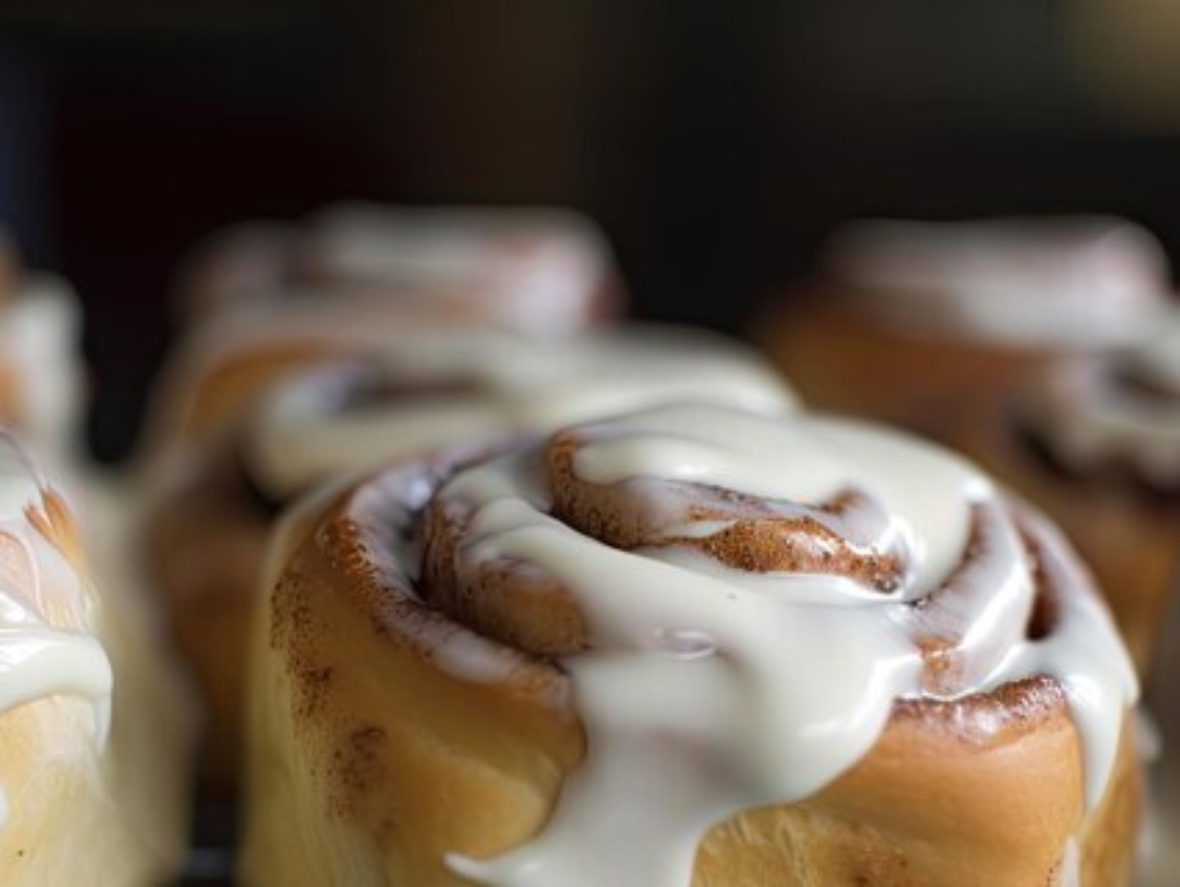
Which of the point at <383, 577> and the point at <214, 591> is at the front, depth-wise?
The point at <383, 577>

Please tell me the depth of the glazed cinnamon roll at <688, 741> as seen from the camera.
Approximately 12 inches

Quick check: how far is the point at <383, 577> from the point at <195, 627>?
Approximately 3 inches

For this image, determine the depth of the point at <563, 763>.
Approximately 12 inches

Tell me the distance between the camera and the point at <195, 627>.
Approximately 16 inches

